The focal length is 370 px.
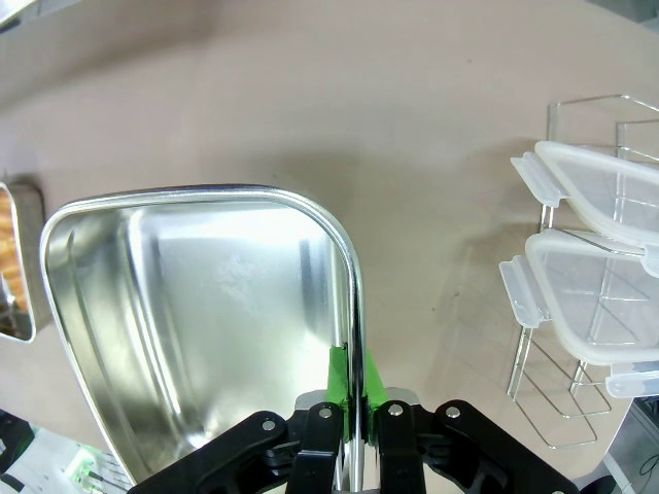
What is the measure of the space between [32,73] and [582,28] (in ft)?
1.93

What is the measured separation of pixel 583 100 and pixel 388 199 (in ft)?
0.71

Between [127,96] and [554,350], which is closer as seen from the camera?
[127,96]

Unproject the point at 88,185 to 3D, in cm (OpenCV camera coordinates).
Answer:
(-24.9, -7.2, 32.4)

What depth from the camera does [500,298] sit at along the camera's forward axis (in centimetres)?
32.7

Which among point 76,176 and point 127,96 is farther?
point 76,176

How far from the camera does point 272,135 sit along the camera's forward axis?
302mm

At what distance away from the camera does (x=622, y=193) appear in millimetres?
289

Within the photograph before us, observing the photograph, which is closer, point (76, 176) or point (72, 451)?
point (76, 176)

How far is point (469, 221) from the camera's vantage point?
0.31 meters

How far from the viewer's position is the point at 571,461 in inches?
15.02

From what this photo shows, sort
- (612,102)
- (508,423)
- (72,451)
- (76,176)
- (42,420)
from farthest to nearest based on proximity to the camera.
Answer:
(72,451), (42,420), (508,423), (76,176), (612,102)

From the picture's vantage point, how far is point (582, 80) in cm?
26.6

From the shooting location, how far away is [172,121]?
0.997 feet

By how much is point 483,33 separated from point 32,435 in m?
1.06

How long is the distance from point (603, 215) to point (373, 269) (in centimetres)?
20.1

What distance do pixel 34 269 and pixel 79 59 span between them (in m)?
0.24

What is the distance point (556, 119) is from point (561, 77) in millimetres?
42

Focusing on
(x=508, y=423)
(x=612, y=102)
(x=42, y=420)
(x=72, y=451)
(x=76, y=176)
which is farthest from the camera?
(x=72, y=451)

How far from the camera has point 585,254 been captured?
309mm

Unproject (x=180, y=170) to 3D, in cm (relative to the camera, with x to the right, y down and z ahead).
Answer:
(-13.5, -7.8, 31.5)

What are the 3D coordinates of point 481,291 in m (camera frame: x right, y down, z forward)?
(0.141, 0.033, 0.326)

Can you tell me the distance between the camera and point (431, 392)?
35.8 centimetres
